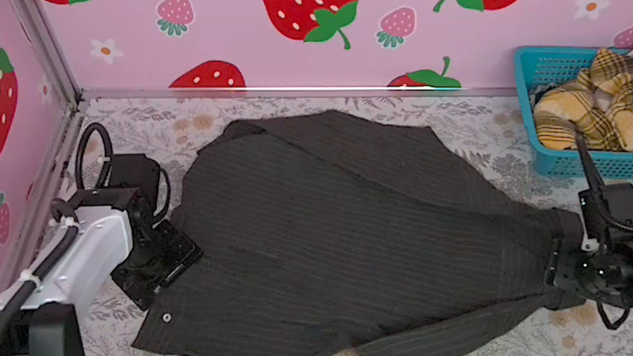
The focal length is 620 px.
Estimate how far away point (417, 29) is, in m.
1.165
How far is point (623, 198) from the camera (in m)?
0.721
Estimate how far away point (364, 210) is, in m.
1.053
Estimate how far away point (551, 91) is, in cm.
110.6
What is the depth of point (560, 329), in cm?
92.9
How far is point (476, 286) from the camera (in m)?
0.969
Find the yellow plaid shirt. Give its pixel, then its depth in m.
(600, 107), 1.081 m
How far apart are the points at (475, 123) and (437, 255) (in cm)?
30.9
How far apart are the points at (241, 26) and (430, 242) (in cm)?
52.5
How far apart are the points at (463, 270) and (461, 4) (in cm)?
47.4
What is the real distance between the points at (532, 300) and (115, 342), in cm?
61.6
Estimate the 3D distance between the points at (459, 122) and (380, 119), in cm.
15.1
